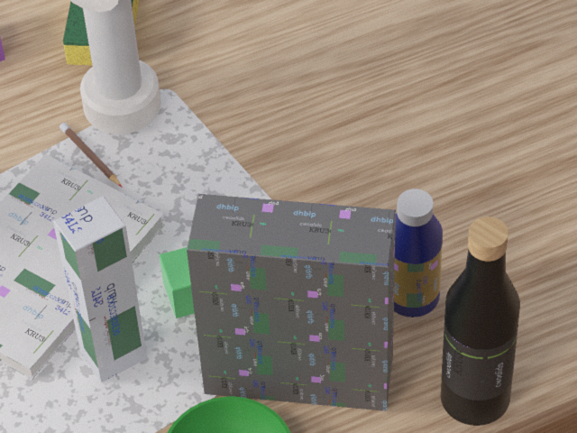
Report the depth value at the pencil at <89, 153>. Give it in meters. Number only. Answer: 1.83
Between the bottle at <480, 330> and the pencil at <89, 153>, how far is it (meters)? Number only. Answer: 0.48
Guess how far the box at <101, 288> is from the lens. Give it in meters. Number only. Answer: 1.58
